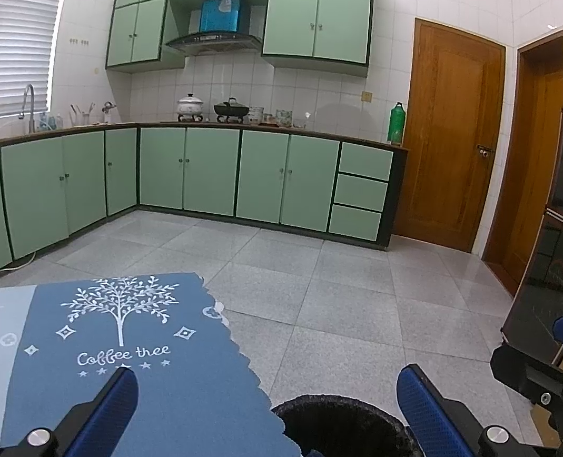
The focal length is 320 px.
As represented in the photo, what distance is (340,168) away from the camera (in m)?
2.23

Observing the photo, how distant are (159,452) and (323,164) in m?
2.16

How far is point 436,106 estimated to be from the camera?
7.864 ft

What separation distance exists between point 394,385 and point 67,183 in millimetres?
2196

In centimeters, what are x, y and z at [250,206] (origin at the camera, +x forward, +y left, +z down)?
(246.5, 23.2, -17.3)

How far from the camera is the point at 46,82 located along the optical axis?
1.86 m

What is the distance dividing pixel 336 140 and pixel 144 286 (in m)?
1.90

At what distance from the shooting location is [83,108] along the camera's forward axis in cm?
234.3

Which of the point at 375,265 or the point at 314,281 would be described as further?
the point at 375,265

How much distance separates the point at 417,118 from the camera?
2466mm

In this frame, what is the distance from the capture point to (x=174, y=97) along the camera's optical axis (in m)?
2.87

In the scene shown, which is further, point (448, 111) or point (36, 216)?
point (448, 111)

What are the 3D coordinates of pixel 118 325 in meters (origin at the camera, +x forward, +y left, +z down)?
(0.427, 0.248, 0.140)

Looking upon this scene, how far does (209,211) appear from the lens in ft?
8.39

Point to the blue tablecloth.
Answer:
[141,416]

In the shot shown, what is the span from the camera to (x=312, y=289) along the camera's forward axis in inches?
65.20

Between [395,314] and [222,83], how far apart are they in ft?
7.94

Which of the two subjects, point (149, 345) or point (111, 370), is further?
point (149, 345)
